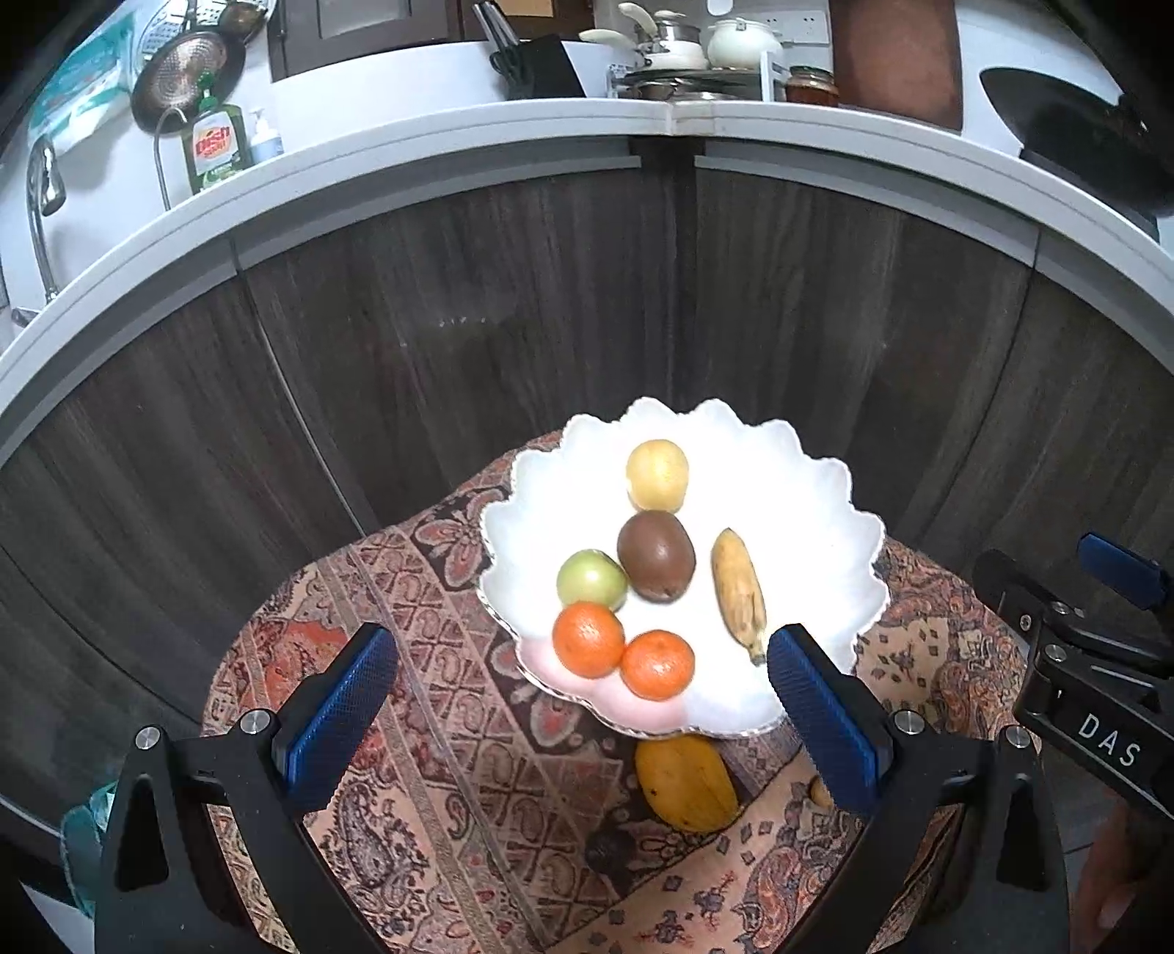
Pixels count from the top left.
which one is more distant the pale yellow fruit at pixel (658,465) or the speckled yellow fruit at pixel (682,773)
pale yellow fruit
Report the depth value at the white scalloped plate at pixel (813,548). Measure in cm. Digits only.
32.0
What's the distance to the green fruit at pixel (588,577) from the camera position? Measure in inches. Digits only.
11.5
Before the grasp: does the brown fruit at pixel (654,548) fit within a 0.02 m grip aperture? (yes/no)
no
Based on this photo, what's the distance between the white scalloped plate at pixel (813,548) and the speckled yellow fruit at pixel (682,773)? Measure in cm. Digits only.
20.0
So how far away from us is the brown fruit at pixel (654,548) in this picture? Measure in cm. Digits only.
29.6
